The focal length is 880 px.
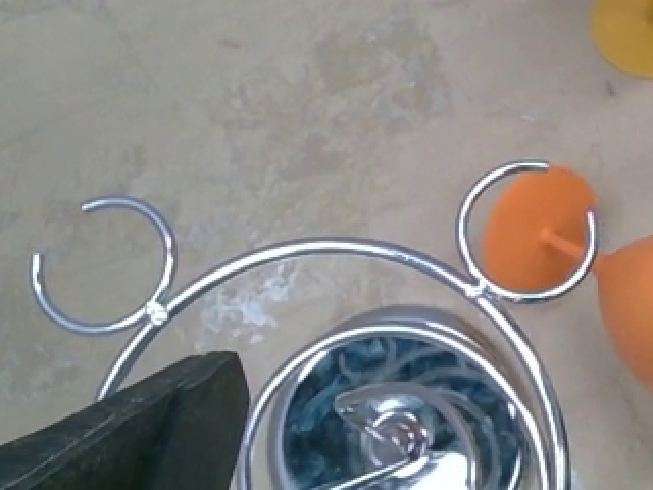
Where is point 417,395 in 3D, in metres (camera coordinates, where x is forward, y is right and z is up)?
(0.483, 0.051, -0.082)

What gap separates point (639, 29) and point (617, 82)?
0.04m

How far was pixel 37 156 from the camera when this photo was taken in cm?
58.7

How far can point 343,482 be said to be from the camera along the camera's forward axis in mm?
487

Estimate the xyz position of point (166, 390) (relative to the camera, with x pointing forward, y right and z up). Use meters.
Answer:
(0.122, -0.020, -0.019)

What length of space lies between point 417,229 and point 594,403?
0.14 meters

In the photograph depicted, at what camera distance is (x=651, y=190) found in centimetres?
49.2

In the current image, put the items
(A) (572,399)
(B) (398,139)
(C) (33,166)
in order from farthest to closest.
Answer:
(C) (33,166) > (B) (398,139) > (A) (572,399)

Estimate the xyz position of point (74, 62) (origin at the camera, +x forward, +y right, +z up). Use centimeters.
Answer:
(59.5, -15.3, 11.5)

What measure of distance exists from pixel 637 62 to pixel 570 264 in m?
0.13

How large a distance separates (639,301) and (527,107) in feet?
0.70

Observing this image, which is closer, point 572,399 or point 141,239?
point 572,399

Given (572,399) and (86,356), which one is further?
(86,356)

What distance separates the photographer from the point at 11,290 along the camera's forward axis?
0.57 m

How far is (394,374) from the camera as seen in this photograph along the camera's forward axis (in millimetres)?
490

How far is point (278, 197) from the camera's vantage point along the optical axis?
1.790 feet

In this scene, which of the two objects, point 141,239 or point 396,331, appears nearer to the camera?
point 396,331

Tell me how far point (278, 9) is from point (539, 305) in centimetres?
25.0

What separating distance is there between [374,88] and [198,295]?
6.33 inches

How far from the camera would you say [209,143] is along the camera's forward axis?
56.3cm

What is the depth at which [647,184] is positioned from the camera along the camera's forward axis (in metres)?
0.49

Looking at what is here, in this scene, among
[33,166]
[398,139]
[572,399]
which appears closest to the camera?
[572,399]

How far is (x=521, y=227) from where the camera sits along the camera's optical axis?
0.50 metres
